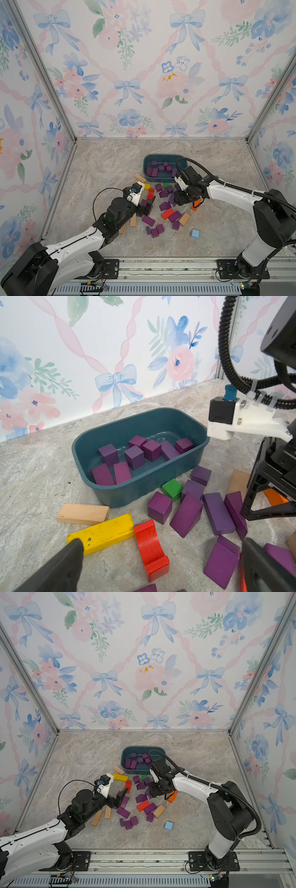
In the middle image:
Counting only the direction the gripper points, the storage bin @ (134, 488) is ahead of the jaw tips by 14.1 centimetres.
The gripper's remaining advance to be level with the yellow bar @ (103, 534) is 9.5 centimetres.
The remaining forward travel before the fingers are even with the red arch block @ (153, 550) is 7.6 centimetres.
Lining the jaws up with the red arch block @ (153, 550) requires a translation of 1.3 centimetres to the left and 12.0 centimetres down.
